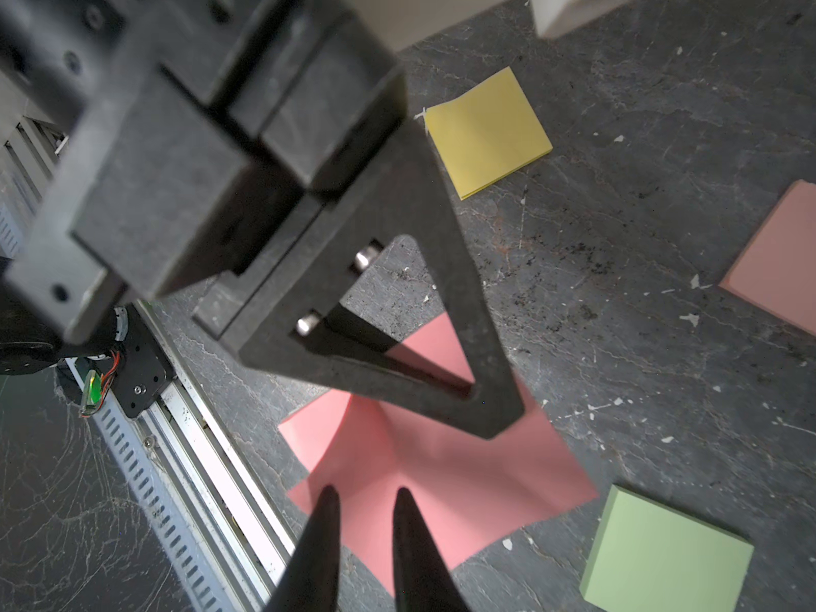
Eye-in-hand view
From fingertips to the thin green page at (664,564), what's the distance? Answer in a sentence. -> The thin green page at (664,564) is 267 mm away.
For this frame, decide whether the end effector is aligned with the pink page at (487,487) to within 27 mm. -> no
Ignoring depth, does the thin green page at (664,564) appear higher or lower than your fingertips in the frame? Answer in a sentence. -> The thin green page at (664,564) is lower in the frame.
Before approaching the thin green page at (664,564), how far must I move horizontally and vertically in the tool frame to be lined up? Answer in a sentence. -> In the gripper's own frame, pointing the fingers straight at the thin green page at (664,564) calls for a shift of 199 mm right and 161 mm down.
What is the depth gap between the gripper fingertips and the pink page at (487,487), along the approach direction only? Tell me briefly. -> The pink page at (487,487): 12 mm.
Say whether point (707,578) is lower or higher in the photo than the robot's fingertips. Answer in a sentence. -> Point (707,578) is lower in the photo.
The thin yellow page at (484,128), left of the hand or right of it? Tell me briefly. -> Should be right.
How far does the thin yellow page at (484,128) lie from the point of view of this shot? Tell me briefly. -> Estimated at 285 mm.
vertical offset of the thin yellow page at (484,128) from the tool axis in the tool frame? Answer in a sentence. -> It's 84 mm up.
